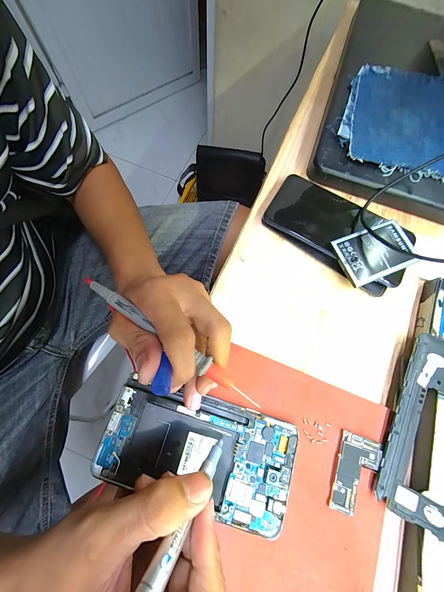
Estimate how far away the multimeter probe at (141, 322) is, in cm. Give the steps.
Edges: (88, 278), (259, 408)
True size across the line of sight ≈ 14.9 cm
Size in pixels = sqrt((259 - 88)^2 + (408 - 278)^2) = 215 px
Focal length ≈ 220 px
Depth = focal length * true size / size in pixels = 220 * 14.9 / 215 = 15.2 cm
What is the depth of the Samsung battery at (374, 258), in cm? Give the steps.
Edges: (340, 267), (410, 240)
True size across the line of sight ≈ 7.6 cm
Size in pixels = sqrt((410 - 340)^2 + (267 - 240)^2) = 75 px
Depth = focal length * true size / size in pixels = 220 * 7.6 / 75 = 22.3 cm
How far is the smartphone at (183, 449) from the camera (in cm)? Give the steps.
Edges: (107, 424), (289, 488)
True size across the line of sight ≈ 15.2 cm
Size in pixels = sqrt((289 - 107)^2 + (488 - 424)^2) = 193 px
Depth = focal length * true size / size in pixels = 220 * 15.2 / 193 = 17.3 cm
